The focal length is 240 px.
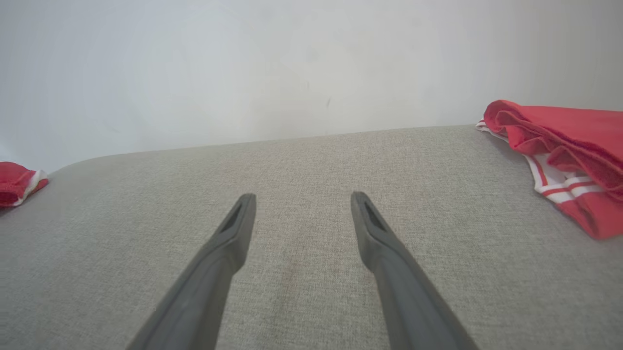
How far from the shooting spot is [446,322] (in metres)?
0.056

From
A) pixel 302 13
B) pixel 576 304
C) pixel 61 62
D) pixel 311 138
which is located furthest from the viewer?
pixel 61 62

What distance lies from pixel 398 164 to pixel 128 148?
2.306 feet

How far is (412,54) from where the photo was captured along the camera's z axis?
1.255ft

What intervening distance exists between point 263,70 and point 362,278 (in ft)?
1.411

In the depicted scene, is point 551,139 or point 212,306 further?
point 551,139

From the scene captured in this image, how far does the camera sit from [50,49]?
0.503m

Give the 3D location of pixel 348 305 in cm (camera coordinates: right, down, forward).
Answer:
(2.0, 6.1, 12.7)

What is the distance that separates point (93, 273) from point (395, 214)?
9.21 inches

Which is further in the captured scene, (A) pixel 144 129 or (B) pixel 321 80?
(A) pixel 144 129

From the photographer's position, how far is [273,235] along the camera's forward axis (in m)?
0.176

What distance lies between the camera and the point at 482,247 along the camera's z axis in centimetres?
14.0

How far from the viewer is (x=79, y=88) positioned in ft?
1.796

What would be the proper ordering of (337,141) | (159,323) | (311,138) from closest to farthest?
(159,323) → (337,141) → (311,138)

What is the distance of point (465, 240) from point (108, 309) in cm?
23.4

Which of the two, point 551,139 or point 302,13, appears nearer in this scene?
point 551,139

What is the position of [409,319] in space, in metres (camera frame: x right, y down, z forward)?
(0.025, 0.033, 0.061)

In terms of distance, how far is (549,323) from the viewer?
0.104 m

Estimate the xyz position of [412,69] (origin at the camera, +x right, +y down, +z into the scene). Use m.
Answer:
(0.168, -0.206, 0.394)

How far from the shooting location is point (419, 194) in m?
0.187

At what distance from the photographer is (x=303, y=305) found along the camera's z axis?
0.131 meters

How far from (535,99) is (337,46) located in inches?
13.42

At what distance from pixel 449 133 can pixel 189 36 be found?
18.74 inches
